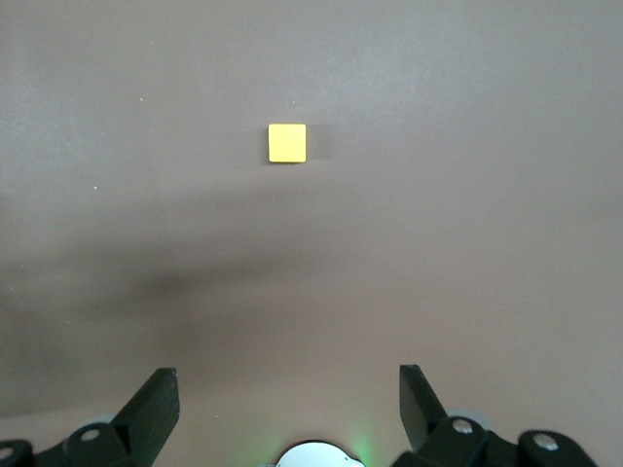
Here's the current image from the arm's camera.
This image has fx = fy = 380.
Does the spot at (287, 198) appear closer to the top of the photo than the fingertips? yes
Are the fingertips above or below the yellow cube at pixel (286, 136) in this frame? below
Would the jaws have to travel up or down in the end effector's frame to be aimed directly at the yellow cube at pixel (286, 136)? up
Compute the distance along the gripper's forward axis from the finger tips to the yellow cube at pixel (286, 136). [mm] 377mm
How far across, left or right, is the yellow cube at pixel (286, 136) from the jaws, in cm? left by 2.3cm
